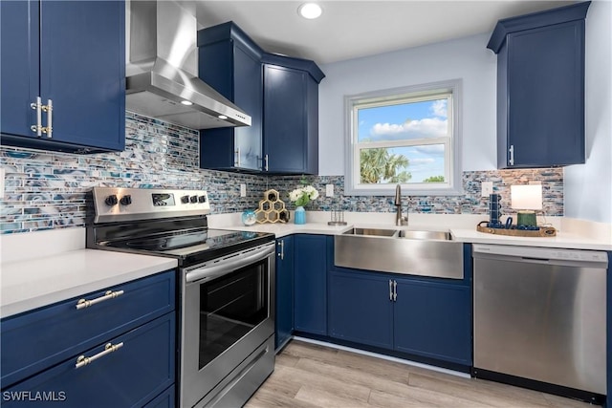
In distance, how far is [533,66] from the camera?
79.4 inches

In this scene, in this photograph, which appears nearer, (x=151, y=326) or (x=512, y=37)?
(x=151, y=326)

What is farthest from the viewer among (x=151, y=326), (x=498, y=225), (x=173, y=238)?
(x=498, y=225)

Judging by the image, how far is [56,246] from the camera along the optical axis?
1407mm

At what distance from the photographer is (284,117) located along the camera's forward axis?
261 cm

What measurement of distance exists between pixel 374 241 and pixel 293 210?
1.17m

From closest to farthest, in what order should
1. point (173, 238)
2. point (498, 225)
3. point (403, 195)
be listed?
1. point (173, 238)
2. point (498, 225)
3. point (403, 195)

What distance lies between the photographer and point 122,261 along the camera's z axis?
3.99 feet

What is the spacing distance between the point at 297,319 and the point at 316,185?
1.31 meters

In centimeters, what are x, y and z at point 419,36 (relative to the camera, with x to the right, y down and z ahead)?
(96, -141, 245)

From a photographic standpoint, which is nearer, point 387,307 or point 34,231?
point 34,231

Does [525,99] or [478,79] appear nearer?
[525,99]

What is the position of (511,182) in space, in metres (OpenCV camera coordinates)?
(1.65, -0.18, 2.34)

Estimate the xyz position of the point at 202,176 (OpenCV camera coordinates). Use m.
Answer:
(-0.84, -0.22, 2.34)

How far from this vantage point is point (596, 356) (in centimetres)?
164

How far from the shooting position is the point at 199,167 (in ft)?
7.61

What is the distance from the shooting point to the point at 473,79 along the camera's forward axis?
245 centimetres

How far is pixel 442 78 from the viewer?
2.55 meters

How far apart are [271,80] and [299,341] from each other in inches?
88.0

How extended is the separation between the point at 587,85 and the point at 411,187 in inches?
52.4

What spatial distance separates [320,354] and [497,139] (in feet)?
7.25

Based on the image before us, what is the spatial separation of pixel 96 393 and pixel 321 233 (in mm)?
1586

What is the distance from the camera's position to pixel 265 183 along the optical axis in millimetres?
3154
